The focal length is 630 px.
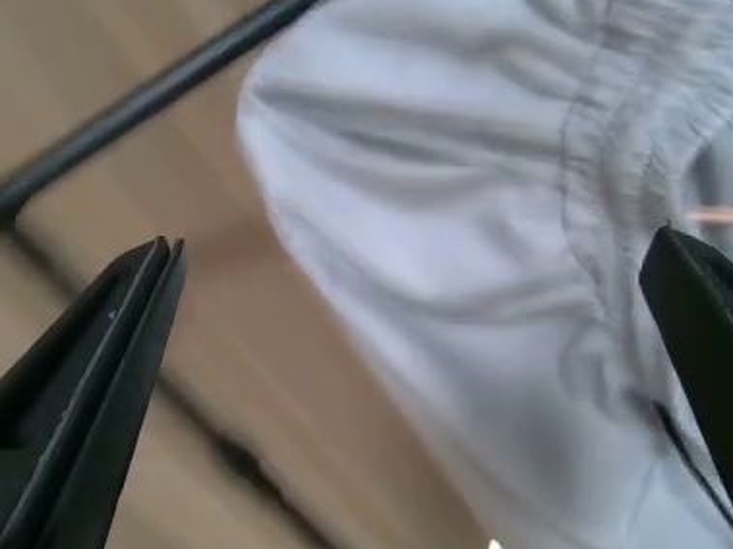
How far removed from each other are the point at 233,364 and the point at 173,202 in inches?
8.36

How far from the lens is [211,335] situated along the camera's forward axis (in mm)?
722

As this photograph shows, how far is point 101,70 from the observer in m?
0.561

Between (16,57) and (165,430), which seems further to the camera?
(165,430)

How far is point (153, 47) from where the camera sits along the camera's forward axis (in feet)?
1.831

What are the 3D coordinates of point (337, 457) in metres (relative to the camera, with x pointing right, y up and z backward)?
(-0.041, -0.254, -0.873)

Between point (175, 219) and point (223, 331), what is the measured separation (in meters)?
0.147

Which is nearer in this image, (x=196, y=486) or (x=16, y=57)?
(x=16, y=57)

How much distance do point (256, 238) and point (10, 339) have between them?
274mm

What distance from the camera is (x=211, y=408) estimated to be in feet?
2.512

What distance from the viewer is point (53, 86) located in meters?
0.555

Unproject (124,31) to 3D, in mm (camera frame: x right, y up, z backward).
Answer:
(-210, 211, -546)

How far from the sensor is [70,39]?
1.777ft

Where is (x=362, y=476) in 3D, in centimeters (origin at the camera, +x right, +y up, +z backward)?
(-0.6, -29.3, -90.7)

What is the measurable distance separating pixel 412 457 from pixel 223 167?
521 mm

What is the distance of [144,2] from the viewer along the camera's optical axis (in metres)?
0.546

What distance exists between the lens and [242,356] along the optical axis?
29.51 inches

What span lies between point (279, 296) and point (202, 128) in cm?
21.6

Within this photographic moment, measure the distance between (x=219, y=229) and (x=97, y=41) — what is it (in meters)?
0.211

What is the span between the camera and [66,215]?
0.610m
